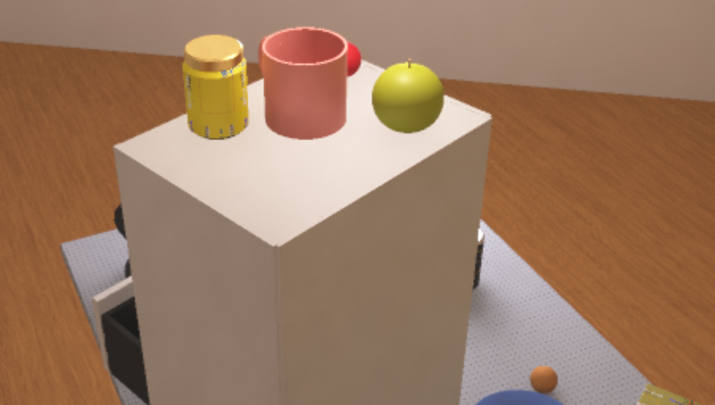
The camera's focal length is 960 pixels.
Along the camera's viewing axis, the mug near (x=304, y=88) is 998 mm out.
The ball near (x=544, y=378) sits 1508 mm from the camera.
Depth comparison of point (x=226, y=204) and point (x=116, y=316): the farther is point (x=116, y=316).
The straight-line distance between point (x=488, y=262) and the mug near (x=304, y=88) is 888 mm.
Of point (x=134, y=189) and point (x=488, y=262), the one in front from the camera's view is point (x=134, y=189).
